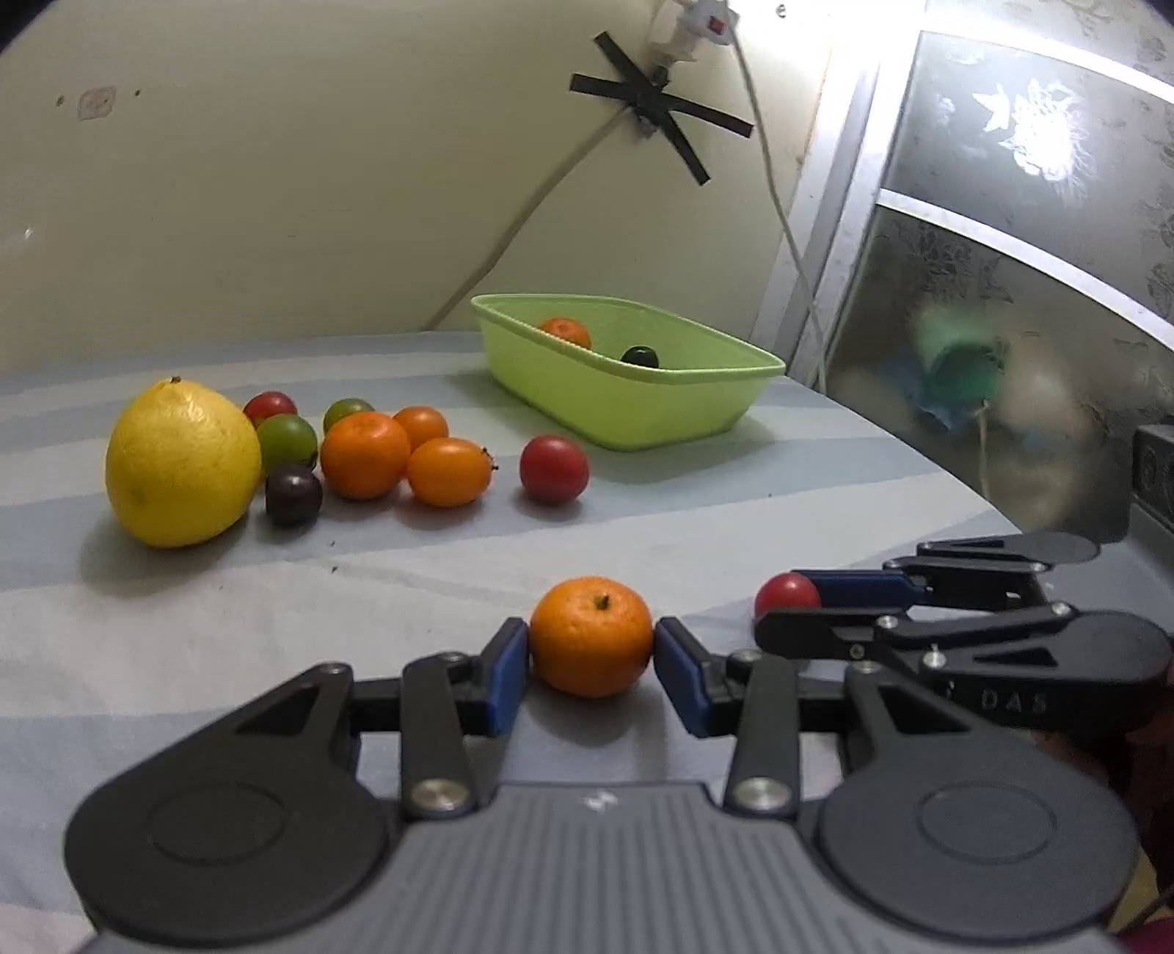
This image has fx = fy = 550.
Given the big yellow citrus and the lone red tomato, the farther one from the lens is the lone red tomato.
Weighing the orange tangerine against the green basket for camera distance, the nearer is the orange tangerine.
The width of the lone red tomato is 3.0 cm.
